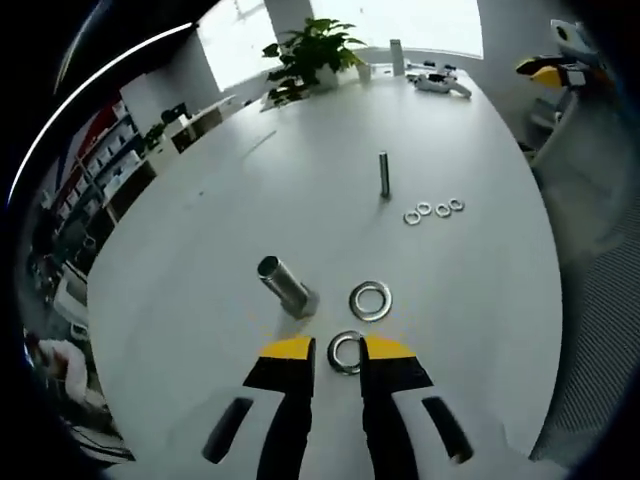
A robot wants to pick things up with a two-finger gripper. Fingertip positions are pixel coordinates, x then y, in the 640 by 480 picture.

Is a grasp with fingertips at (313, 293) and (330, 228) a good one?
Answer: No

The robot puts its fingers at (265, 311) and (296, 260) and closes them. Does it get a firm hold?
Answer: Yes

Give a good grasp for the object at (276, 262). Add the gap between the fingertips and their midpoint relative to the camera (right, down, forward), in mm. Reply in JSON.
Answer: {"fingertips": [[267, 305], [305, 270]], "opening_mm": 41, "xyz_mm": [-36, 34, 157]}

